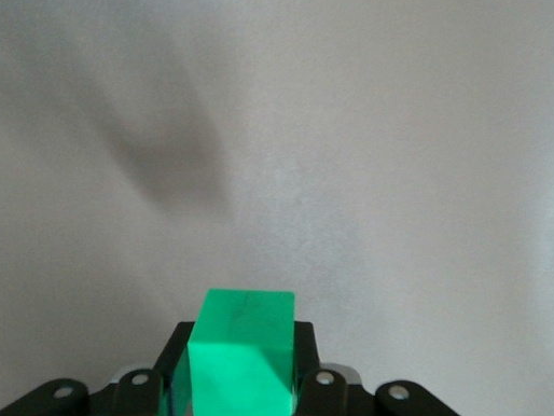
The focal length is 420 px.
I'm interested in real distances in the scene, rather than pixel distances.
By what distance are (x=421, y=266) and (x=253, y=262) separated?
111mm

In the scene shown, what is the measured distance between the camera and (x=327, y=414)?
9.8 cm

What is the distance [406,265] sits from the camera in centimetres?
27.3

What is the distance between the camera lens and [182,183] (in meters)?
0.234

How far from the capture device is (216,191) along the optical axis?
0.781 feet

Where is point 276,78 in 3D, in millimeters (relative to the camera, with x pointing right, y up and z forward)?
(0, 68, 219)

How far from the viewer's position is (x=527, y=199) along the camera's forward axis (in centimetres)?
26.7

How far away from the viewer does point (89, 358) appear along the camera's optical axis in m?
0.269

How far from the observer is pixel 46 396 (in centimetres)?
10.6

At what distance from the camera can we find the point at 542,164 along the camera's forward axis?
0.851 feet

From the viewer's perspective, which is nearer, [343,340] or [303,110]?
[303,110]

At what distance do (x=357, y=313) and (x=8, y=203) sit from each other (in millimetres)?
222

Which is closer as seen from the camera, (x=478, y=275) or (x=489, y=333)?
(x=478, y=275)

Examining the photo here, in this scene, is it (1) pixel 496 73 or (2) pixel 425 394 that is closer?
(2) pixel 425 394

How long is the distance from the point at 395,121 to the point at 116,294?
0.195 meters

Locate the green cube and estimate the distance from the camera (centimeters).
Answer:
[243,357], 12.8 centimeters

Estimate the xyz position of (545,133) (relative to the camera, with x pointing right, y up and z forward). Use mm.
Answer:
(162, 45, 252)

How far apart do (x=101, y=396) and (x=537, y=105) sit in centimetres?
26.4
